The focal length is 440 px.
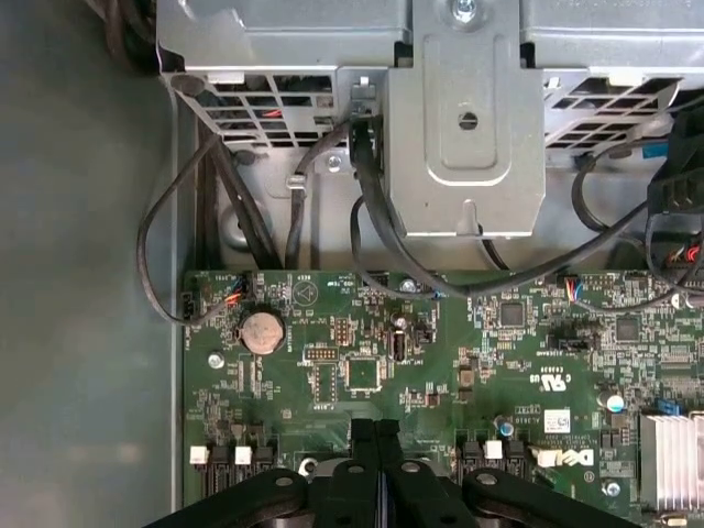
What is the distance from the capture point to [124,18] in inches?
5.51

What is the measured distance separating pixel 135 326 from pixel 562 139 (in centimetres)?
20.8

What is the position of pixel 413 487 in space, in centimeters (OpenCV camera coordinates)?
(1.5, 5.1, 10.2)

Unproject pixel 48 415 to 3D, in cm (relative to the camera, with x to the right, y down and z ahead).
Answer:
(-8.5, 4.1, 12.2)

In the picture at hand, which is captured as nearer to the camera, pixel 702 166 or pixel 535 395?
pixel 702 166

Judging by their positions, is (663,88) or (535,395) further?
(535,395)

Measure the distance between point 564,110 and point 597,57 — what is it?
3.6 centimetres

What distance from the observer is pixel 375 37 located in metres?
0.136

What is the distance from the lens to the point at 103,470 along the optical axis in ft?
0.490

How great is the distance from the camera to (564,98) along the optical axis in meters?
0.160

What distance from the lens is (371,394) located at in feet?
0.703

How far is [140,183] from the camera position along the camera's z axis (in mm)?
176

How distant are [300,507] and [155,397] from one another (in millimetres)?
114

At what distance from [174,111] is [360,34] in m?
0.113

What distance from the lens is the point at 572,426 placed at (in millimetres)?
214

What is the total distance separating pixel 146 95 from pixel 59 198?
0.076 meters

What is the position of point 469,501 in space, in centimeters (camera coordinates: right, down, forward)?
(2.9, 5.7, 10.6)

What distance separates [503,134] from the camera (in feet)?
0.442

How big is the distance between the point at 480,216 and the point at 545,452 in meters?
0.124

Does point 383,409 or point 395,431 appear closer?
point 395,431

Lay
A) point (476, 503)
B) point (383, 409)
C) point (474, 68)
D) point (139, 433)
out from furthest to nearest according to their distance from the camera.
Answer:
point (383, 409) > point (139, 433) > point (474, 68) > point (476, 503)

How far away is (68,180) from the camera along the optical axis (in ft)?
0.431

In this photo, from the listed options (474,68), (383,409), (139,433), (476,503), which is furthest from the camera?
(383,409)
